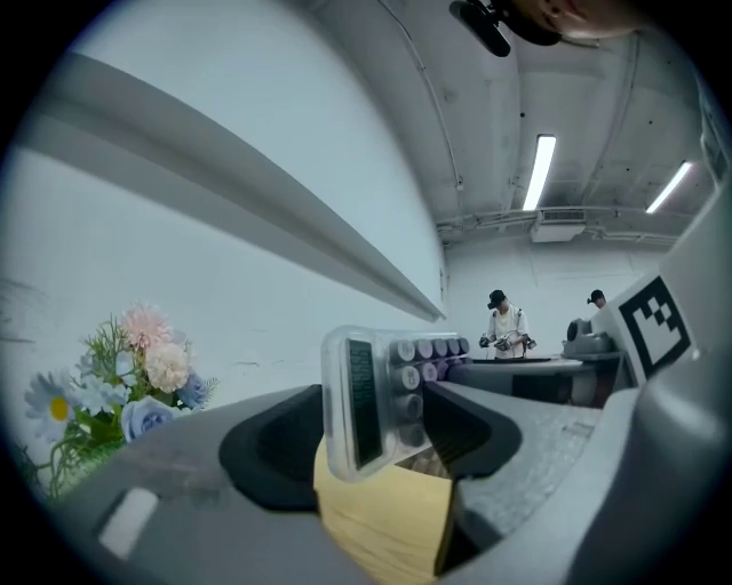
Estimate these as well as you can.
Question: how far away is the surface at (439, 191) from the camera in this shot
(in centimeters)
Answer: 214.1 cm.

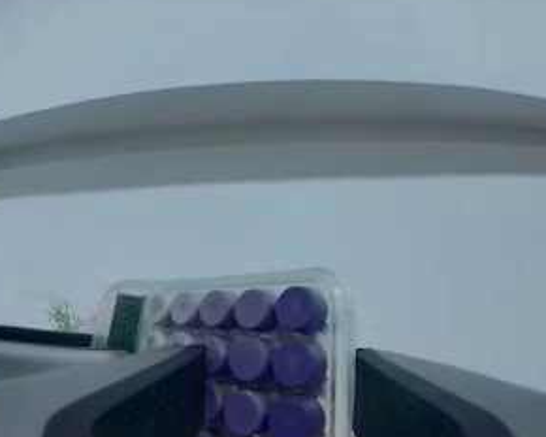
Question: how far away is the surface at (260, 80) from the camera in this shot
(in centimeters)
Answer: 52.5 cm.

